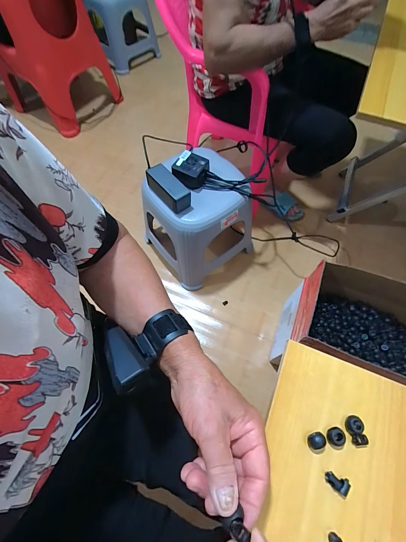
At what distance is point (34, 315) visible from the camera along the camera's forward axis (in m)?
0.193

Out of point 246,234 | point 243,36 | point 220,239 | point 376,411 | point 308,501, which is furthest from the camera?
point 220,239

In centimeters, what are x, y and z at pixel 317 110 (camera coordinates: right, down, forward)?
(27.3, -38.1, 61.7)

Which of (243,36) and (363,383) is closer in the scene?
(363,383)

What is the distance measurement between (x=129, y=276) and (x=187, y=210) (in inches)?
15.69

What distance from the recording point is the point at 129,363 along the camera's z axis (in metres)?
0.251

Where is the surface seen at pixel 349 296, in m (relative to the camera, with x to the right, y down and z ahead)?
(0.379, 0.066, 0.674)

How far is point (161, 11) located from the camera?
56.1 cm

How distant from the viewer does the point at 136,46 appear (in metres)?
1.345

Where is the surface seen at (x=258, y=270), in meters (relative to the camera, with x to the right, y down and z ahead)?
(0.196, -0.004, 0.922)

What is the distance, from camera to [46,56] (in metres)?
0.958

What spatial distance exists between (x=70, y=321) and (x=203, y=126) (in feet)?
2.542

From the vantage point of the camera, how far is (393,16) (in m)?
0.650

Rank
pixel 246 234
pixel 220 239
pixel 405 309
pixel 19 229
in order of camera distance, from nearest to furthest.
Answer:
pixel 19 229
pixel 405 309
pixel 246 234
pixel 220 239

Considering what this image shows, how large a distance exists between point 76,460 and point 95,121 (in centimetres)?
141.0

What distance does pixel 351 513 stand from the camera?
0.254 meters

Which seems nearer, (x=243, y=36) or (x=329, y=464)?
(x=329, y=464)

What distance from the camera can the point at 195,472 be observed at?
22.0cm

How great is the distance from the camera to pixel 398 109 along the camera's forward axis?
0.507 m

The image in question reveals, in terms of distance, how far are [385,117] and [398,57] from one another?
0.242m

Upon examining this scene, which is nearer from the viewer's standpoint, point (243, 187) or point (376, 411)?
point (376, 411)

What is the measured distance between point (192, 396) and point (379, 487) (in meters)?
0.220

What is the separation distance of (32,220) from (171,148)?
0.739m
